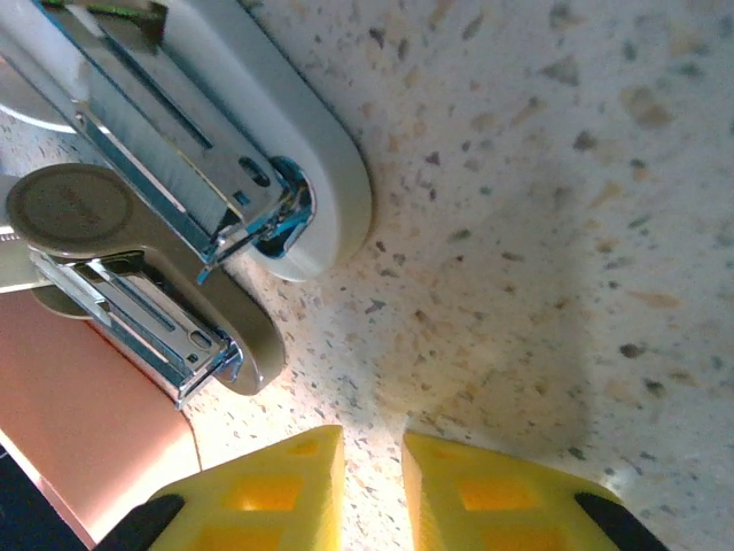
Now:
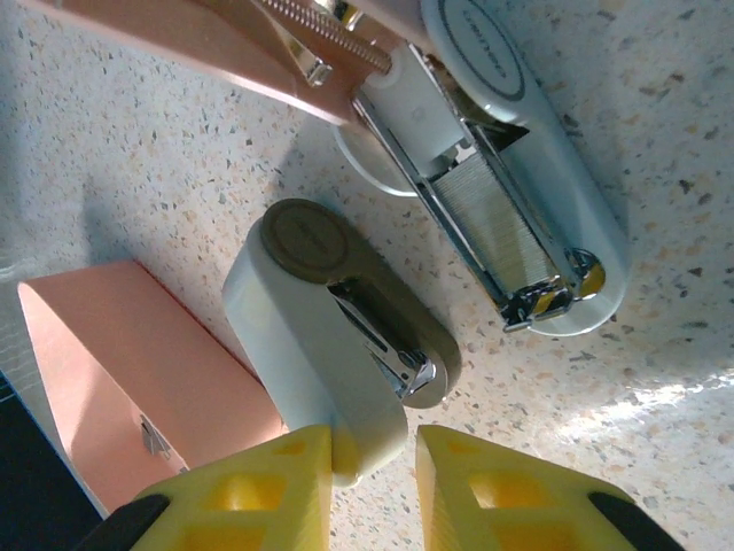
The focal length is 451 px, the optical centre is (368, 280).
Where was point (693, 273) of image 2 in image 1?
[431, 162]
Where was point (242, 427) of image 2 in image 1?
[130, 440]
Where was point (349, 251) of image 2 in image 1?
[126, 223]
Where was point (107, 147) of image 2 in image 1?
out of view
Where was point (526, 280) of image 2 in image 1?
[212, 209]
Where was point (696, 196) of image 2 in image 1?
[394, 49]
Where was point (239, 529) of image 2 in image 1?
on the gripper
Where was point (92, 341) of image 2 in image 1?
out of view
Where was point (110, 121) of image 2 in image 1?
out of view
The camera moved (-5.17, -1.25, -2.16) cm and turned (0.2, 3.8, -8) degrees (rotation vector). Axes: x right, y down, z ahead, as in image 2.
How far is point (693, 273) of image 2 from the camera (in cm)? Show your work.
In image 1: (431, 162)
Lens distortion: small
With the camera's turn undone = (431, 162) rotated by (-0.2, -3.8, 8) degrees = (416, 172)
Shift in x = 416 - 693 = -277 px
Pixels from centre = 416 - 368 = 48 px
Depth = (focal length * move right - pixels from centre * move ahead) / shift = (451 * (-5.17) - 48 * (-2.16)) / (-277) = (-2331.67 - (-103.68)) / (-277) = -2227.99 / (-277) = 8.0 cm
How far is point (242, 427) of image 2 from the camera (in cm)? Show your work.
In image 1: (130, 440)
Lens distortion: small
With the camera's turn undone = (130, 440) rotated by (-0.2, -3.8, 8) degrees = (69, 410)
Shift in x = 69 - 242 = -173 px
Pixels from centre = 69 - 368 = -299 px
Depth = (focal length * move right - pixels from centre * move ahead) / shift = (451 * (-5.17) - (-299) * (-2.16)) / (-173) = (-2331.67 - 645.84) / (-173) = -2977.51 / (-173) = 17.2 cm
